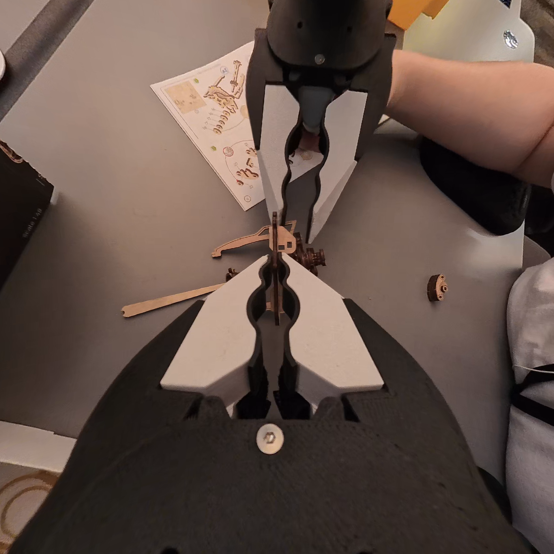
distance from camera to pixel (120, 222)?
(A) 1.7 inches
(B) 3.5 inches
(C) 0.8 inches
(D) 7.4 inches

(D)

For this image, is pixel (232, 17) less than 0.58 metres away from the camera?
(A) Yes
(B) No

(A)

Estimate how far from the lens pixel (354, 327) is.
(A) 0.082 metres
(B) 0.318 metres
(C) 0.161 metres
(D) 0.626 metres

(A)

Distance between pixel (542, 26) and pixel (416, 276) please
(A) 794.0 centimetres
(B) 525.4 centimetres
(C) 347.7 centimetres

(C)

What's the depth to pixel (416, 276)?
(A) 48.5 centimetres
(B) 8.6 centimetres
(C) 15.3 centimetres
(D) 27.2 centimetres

(D)

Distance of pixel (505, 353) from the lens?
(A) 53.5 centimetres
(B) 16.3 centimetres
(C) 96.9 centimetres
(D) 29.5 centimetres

(D)

